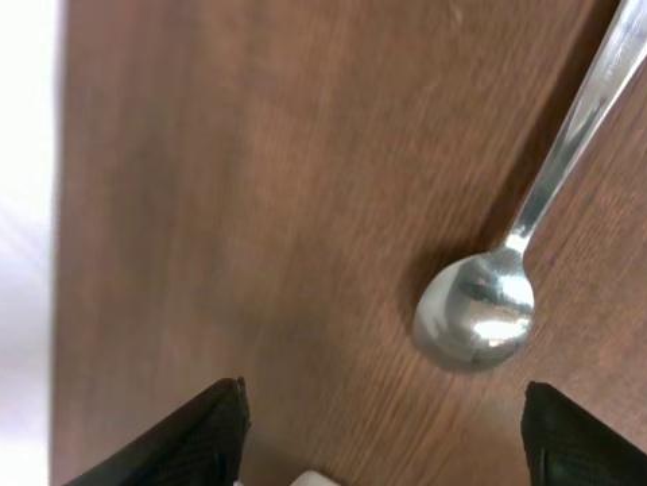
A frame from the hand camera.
### Suppose a robot labels objects in order along a horizontal pass, and the spoon at 475,308 gets an earlier label than the handle at 628,42. Did it start at the left or right? Format: JSON
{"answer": "left"}

### Annotating this image, I draw a line starting at the handle at 628,42 and ending at the gripper. Does it head right or left? Format: JSON
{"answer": "left"}

